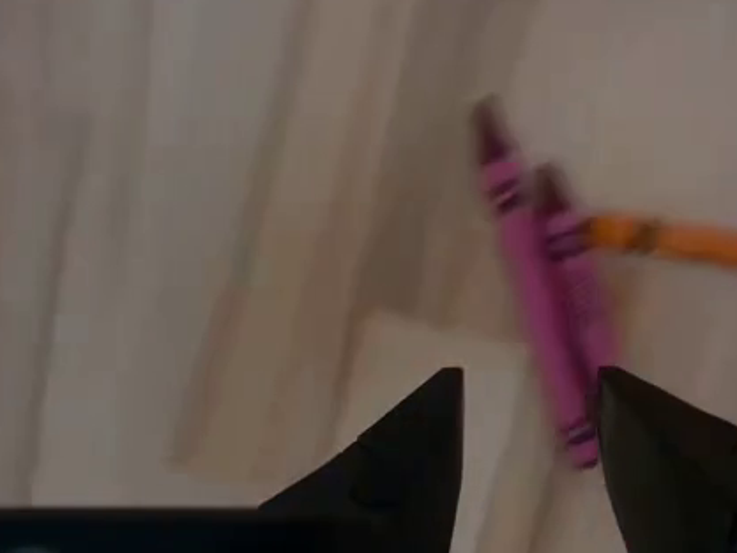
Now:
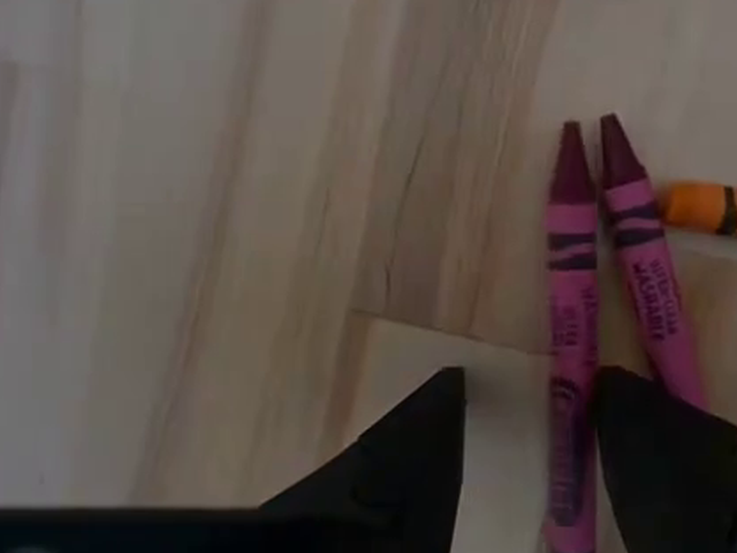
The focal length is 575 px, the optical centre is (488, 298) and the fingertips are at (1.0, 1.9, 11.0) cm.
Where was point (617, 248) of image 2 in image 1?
[553, 261]
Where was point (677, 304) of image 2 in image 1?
[600, 304]
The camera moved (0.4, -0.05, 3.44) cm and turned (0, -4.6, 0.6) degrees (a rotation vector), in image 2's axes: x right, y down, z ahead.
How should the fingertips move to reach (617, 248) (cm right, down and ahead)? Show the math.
Match in image 1: (553, 261)
Lens distortion: small
Without the rotation = (553, 261) rotated by (0, 4.6, -0.6) degrees = (600, 260)
Shift in x = 600 − 617 = -17 px
Pixels from centre = 600 − 488 = 112 px
Depth = (focal length × move right − pixels from centre × move ahead) ÷ shift = (575 × 0.4 − 112 × 3.44) ÷ (-17) = (230 − 385.28) ÷ (-17) = -155.28 ÷ (-17) = 9.1 cm
Right of the camera = (x − centre x) × depth ÷ focal length = (617 − 488) × 9.1 ÷ 575 = 2.0 cm
Down from the camera = (y − centre y) × depth ÷ focal length = (248 − 298) × 9.1 ÷ 575 = -0.8 cm
From the fingertips = (right, down, depth) − fingertips = (2.0, -0.8, 9.1) − (1.0, 1.9, 11.0) = (1.0, -2.7, -1.9) cm
Between the fingers? no
